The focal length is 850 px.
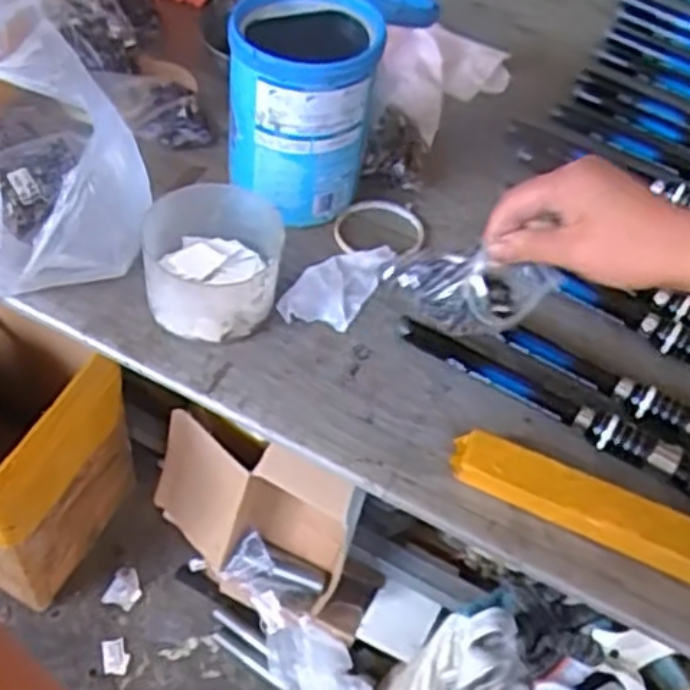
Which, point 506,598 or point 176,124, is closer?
point 176,124

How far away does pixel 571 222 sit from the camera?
0.497 metres

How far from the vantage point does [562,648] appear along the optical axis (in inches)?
38.25

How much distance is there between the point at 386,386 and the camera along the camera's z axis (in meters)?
0.700

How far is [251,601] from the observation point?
1.241m

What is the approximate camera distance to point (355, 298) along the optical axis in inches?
29.04

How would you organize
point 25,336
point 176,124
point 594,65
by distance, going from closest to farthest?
point 176,124, point 594,65, point 25,336

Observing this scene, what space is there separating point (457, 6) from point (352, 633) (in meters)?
0.866

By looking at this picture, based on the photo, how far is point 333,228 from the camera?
808 millimetres

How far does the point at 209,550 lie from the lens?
4.212 ft

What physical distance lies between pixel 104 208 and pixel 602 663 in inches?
28.32

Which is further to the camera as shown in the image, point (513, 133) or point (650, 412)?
point (513, 133)

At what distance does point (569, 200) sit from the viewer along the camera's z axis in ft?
1.629

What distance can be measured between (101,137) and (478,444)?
375 mm

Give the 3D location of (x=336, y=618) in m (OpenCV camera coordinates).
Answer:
(-0.016, 0.405, 1.283)

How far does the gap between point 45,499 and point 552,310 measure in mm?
731

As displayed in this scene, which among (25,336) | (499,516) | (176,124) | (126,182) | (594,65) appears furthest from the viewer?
(25,336)

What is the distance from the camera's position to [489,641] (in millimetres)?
967

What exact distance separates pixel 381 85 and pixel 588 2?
48.3cm

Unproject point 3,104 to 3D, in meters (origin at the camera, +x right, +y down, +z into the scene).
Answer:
(-0.328, -0.232, 0.779)

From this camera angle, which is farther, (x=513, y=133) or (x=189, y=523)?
(x=189, y=523)

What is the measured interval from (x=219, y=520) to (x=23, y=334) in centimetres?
40.4

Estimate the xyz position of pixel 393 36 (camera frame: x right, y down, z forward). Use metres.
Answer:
(0.052, -0.332, 0.919)
